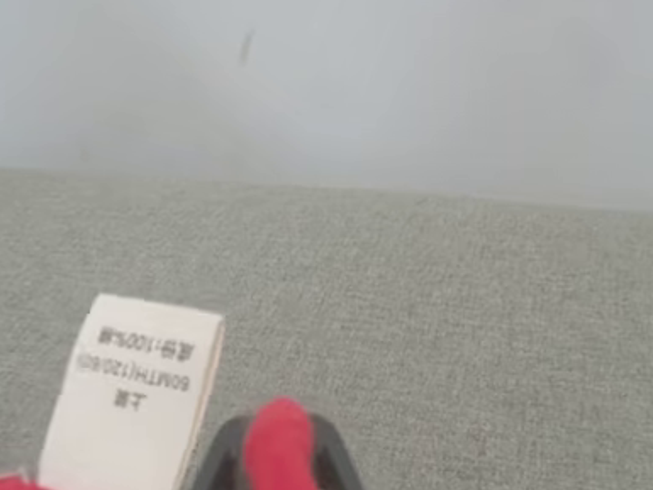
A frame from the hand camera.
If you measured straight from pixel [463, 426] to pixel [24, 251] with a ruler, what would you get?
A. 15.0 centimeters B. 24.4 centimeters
A
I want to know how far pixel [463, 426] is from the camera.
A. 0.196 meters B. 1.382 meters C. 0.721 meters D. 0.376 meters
A
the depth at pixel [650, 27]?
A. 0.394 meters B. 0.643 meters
A
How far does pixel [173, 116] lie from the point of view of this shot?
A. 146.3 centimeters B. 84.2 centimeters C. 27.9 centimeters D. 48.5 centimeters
D
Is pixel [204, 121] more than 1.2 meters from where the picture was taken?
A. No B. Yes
A
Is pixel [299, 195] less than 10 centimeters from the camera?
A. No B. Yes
A
